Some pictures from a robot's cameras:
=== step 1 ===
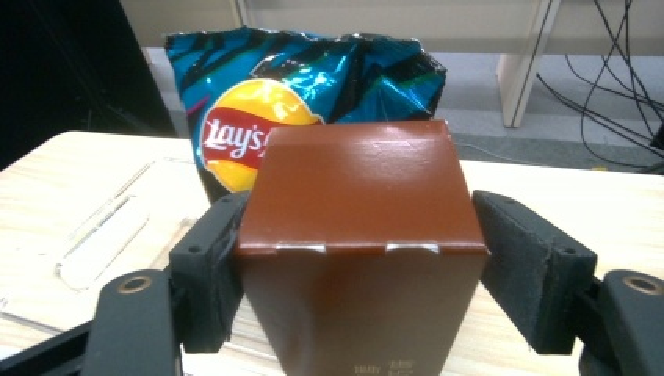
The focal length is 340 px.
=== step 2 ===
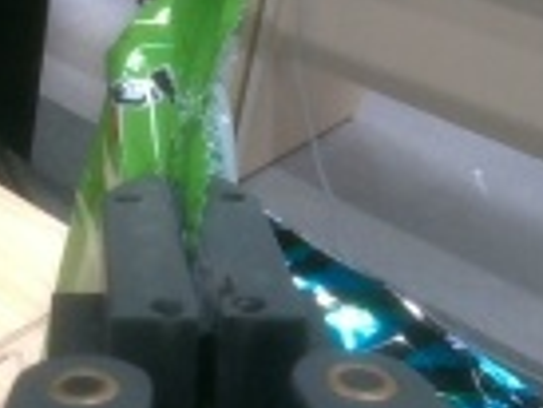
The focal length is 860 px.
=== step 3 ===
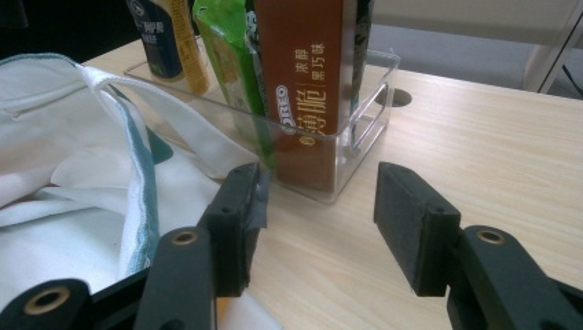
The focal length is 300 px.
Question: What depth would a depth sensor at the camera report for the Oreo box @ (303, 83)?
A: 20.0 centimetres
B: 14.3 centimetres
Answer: A

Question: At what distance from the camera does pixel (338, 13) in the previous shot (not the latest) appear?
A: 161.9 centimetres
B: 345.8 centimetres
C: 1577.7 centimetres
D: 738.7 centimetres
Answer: A

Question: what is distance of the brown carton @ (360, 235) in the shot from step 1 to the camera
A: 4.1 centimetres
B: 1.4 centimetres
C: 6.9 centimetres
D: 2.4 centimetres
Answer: C

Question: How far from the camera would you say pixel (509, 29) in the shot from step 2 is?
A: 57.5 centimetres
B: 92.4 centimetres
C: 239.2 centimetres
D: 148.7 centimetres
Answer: D

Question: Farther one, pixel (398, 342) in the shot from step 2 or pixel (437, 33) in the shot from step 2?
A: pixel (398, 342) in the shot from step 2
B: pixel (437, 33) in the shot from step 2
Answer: B

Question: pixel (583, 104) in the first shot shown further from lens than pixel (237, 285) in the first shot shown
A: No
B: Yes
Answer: B

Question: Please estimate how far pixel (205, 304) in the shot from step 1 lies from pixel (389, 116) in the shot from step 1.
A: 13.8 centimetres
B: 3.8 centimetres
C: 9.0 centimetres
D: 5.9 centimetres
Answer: C

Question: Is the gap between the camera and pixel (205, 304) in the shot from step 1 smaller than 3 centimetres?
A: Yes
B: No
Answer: B

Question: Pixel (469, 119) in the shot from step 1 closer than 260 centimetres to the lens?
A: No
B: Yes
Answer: B

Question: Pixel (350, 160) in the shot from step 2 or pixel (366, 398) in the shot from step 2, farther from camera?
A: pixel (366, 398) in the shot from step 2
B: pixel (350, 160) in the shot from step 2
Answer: B

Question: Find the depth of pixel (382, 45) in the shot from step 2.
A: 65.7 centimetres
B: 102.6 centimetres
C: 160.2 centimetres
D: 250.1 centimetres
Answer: C

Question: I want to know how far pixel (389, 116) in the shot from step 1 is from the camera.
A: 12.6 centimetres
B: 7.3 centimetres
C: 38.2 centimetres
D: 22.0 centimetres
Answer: A

